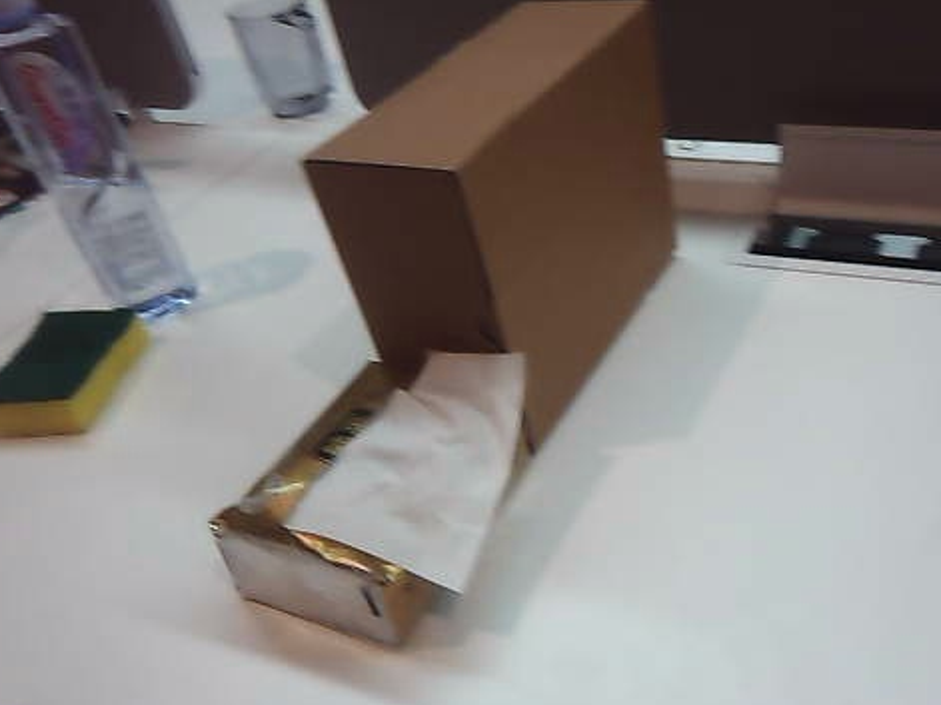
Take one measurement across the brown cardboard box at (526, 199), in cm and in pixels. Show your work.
True size ~ 18.9 cm
Edges: (431, 68), (619, 326)
Apparent size = sqrt((619 - 431)**2 + (326 - 68)**2) = 319 px
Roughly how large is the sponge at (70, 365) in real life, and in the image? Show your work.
True size ~ 11.4 cm
Edges: (8, 437), (120, 309)
Apparent size = sqrt((120 - 8)**2 + (437 - 309)**2) = 170 px
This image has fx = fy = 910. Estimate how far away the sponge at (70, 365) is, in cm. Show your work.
Distance = focal length * true size / apparent size = 910 * 11.4 / 170 = 61.0 cm
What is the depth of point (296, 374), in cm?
61.3
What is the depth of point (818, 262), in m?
0.64
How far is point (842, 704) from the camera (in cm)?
38.1
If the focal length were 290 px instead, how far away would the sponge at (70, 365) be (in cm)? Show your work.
Distance = focal length * true size / apparent size = 290 * 11.4 / 170 = 19.4 cm
